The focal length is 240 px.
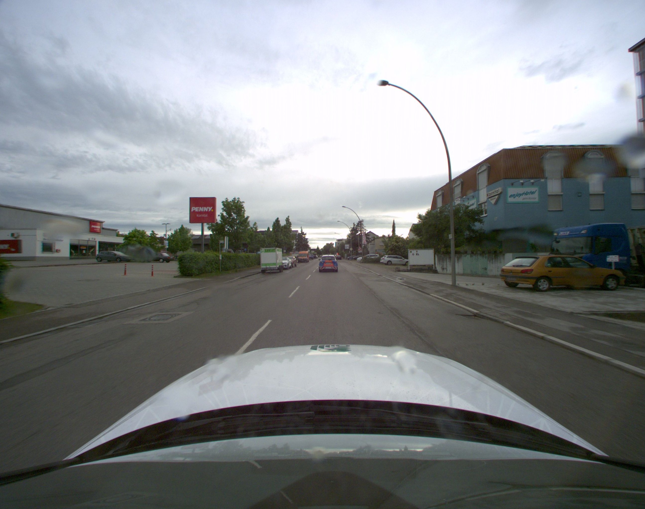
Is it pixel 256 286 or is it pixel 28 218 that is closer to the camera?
pixel 256 286

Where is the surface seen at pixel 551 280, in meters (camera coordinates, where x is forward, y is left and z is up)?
(9.21, -8.56, -1.03)

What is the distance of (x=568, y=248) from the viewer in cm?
1482

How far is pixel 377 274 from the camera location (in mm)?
19874

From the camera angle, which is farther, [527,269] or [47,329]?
[527,269]

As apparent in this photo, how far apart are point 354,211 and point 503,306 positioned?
36947 millimetres

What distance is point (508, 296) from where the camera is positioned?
818 cm

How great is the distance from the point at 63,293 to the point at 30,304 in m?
2.22

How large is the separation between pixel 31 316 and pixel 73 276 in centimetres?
1040

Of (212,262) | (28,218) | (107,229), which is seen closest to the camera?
(212,262)

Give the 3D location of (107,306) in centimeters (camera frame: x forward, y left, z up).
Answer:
(787, 716, -172)

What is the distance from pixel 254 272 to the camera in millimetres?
21456

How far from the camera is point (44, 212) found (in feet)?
124

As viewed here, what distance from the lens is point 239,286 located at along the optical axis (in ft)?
41.7

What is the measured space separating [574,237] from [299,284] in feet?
50.7

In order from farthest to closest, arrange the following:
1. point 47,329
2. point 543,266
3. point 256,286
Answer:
point 256,286
point 543,266
point 47,329

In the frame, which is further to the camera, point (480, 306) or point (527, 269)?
point (527, 269)

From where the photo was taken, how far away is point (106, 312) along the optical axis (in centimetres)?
727

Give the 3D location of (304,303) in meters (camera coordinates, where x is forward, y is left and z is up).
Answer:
(7.59, 0.72, -1.58)

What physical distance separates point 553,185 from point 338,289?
24.3m

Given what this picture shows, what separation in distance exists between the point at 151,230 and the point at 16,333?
38091 mm

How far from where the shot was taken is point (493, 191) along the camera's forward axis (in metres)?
23.1

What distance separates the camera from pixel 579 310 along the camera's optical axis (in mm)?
6172
